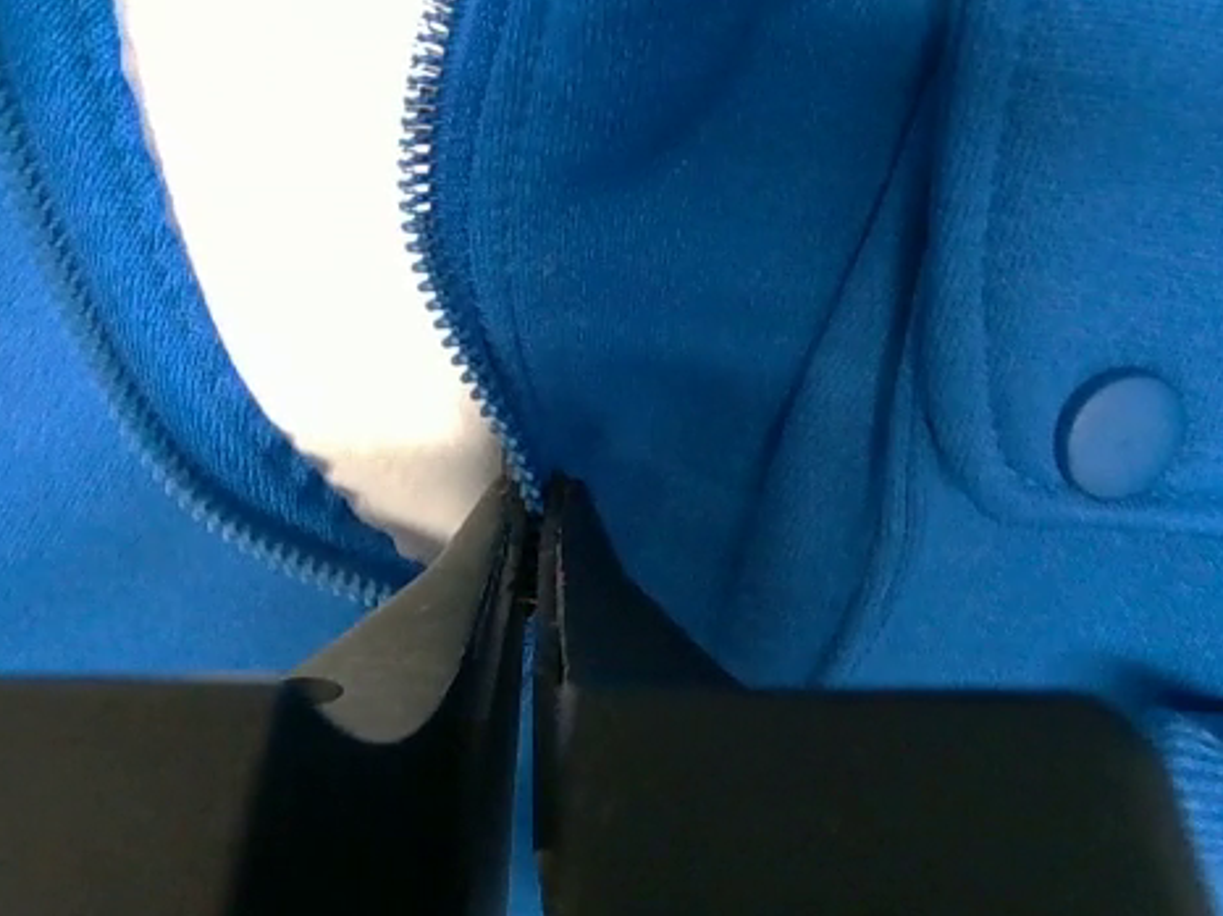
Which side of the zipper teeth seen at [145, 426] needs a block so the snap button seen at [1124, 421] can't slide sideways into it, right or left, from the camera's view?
right

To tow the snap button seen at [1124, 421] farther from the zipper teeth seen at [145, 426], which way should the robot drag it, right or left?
right

